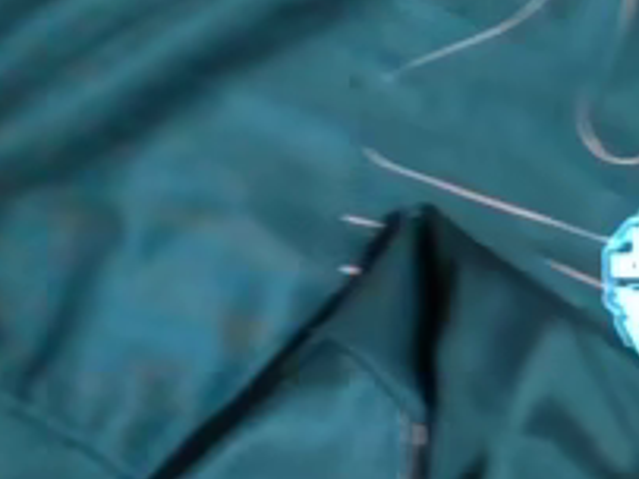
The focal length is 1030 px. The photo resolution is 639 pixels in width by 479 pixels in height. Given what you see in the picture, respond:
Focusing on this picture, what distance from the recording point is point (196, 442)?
17.5 centimetres

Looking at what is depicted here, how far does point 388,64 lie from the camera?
0.674 ft

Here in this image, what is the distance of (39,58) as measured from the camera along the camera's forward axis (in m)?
0.176

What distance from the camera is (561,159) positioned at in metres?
0.220

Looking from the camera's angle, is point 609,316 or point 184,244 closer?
point 184,244

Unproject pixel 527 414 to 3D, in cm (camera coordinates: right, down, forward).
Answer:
(3.9, 3.3, 19.2)

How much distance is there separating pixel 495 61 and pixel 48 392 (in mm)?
113

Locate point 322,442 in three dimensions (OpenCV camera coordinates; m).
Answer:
(0.000, 0.036, 0.180)

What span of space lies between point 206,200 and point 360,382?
0.141 ft

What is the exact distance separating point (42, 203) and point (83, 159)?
0.035ft

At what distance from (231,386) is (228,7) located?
0.069 m

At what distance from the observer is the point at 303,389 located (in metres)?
0.179

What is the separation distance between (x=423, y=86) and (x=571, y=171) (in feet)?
0.126

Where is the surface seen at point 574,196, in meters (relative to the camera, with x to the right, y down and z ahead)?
(0.053, -0.008, 0.221)

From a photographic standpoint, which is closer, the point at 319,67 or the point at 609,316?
the point at 319,67

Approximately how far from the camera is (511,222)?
0.213 meters

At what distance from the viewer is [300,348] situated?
0.601ft

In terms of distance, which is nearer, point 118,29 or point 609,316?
point 118,29

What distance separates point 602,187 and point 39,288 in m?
0.122

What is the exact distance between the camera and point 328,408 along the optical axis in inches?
7.11

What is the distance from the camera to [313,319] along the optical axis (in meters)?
0.188
